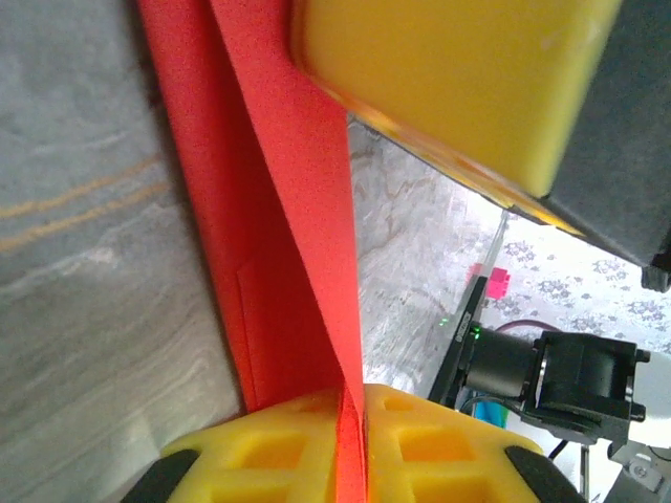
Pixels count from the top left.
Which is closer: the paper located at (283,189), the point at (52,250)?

The point at (52,250)

